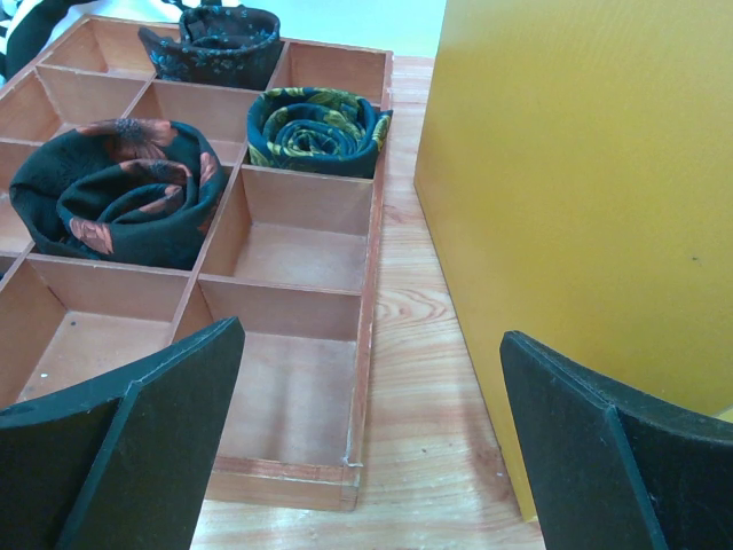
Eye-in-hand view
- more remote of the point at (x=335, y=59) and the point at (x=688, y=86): the point at (x=335, y=59)
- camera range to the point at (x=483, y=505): 208 mm
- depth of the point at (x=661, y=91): 112 mm
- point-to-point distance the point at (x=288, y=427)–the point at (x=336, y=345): 52 mm
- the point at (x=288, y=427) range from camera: 221 mm
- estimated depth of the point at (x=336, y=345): 251 mm
